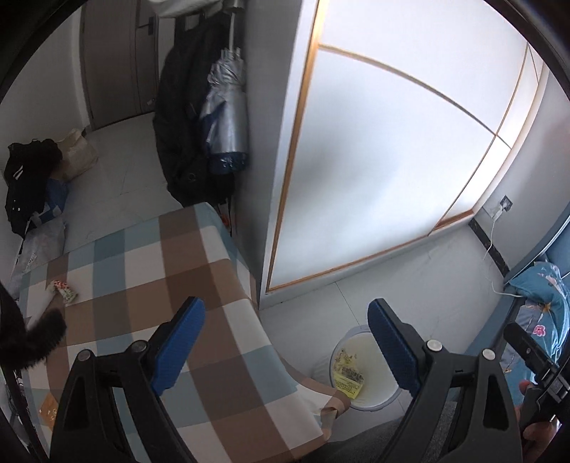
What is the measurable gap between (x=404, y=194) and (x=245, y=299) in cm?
44.7

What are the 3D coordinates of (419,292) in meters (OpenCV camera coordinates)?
(0.572, 0.210, 0.787)

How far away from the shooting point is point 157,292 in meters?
0.242

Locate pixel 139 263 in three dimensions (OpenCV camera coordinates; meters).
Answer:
(-0.205, 0.028, 0.260)

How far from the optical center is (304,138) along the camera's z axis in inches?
9.96

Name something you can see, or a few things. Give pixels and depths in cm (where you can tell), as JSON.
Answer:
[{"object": "white bin", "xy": [369, 401], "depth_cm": 39.9}, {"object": "orange scrap", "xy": [47, 405]}, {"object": "checked tablecloth", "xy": [142, 285], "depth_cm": 24.3}, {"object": "umbrella", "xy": [220, 118], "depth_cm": 29.1}, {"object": "yellow wrapper", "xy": [347, 380], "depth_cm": 51.7}, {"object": "small red-and-white wrapper", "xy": [63, 290]}]

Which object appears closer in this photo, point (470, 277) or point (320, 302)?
point (320, 302)

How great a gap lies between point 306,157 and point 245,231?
303mm

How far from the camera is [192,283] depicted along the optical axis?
0.845 feet

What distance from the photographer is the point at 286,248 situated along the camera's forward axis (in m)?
0.453

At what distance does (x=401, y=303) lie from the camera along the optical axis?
745 millimetres

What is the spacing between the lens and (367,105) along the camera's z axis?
9.37 inches

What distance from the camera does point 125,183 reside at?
3.135 feet

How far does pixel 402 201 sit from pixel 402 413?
2.211ft

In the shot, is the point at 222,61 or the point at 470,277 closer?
the point at 222,61

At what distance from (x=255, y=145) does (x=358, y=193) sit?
207mm

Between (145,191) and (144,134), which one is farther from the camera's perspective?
(144,134)

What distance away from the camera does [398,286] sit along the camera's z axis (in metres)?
0.793
